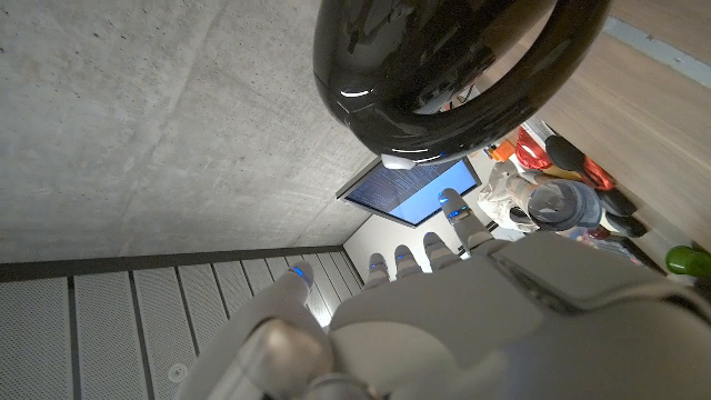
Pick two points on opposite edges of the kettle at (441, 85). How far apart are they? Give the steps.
Physical size ≈ 17.2 cm
Endpoints: (316, 85), (562, 85)
Apparent size = 562 − 316 = 246 px
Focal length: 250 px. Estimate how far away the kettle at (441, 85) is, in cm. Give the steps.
Distance = focal length × physical size / apparent size = 250 × 17.2 / 246 = 17.5 cm
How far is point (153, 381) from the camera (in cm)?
102.2
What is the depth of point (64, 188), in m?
0.867
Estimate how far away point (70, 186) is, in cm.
87.3
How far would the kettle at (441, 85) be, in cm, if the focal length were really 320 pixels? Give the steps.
Distance = focal length × physical size / apparent size = 320 × 17.2 / 246 = 22.4 cm
